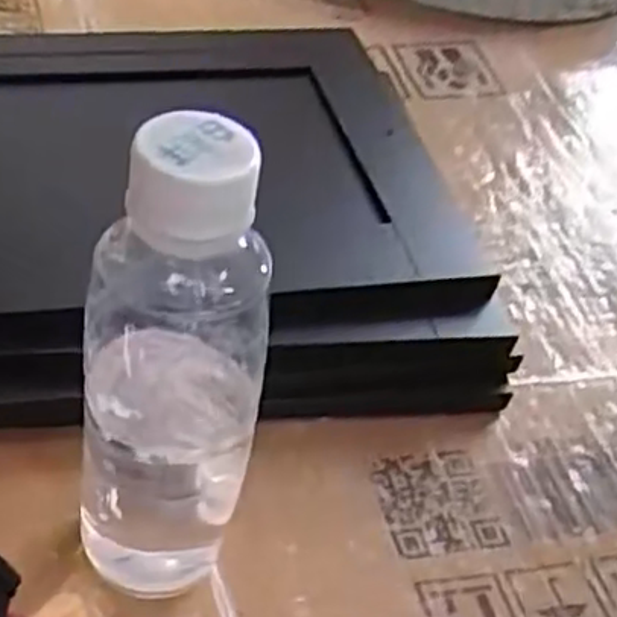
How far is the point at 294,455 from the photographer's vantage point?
0.397 meters

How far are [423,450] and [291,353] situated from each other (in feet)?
0.252

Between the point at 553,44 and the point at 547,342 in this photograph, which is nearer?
the point at 547,342

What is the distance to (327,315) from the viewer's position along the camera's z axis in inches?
16.03

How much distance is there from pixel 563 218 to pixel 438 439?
0.589 ft

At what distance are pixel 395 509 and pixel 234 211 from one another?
0.655ft

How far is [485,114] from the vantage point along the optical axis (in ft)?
1.982

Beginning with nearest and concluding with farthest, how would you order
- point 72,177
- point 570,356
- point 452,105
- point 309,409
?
point 309,409 < point 570,356 < point 72,177 < point 452,105

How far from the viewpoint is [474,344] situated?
41.8 cm

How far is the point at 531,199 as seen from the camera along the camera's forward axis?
54.3cm

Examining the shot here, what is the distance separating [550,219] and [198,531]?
0.963ft

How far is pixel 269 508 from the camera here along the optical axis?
1.220 feet

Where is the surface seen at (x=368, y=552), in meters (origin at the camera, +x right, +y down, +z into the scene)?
(0.024, 0.098, 0.369)

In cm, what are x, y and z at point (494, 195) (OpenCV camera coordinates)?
(10.2, -6.1, 54.4)

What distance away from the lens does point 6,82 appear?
48.1 cm

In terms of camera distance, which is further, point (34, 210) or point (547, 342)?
point (34, 210)

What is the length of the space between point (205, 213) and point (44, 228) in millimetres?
369

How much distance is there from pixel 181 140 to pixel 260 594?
194 millimetres

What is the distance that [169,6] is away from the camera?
2.220 ft

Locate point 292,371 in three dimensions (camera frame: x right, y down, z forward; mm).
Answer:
(-7, 27, 391)

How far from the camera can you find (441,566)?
373 mm

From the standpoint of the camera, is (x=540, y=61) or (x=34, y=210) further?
(x=540, y=61)

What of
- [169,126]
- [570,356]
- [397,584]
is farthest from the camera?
[570,356]
